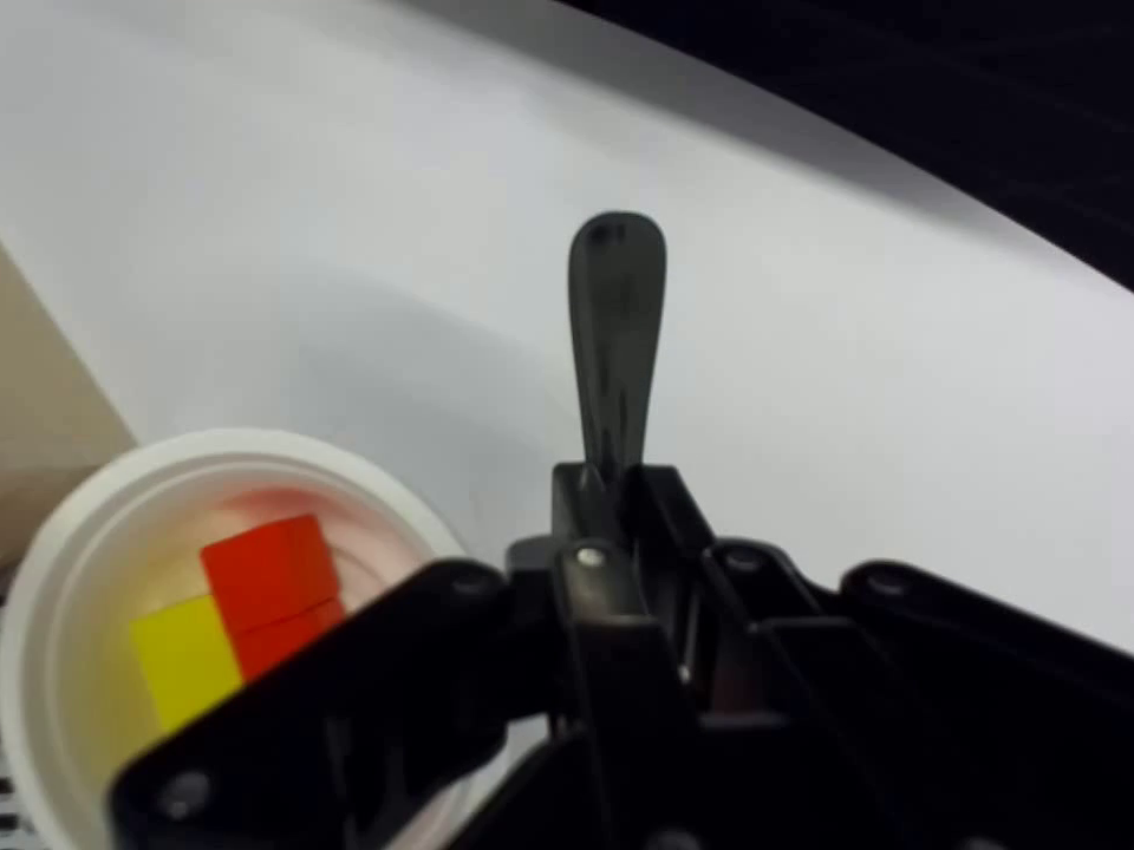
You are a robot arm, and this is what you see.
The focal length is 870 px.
Q: Q: distance between the red block located at x=268, y=568 and the yellow block located at x=190, y=668?
A: 3.9 cm
Q: With the gripper opened to 2.1 cm, will the red block located at x=268, y=568 fit between the fingers? Return a boolean.
A: false
Q: Say the depth of the red block located at x=268, y=568.
A: 27.4 cm
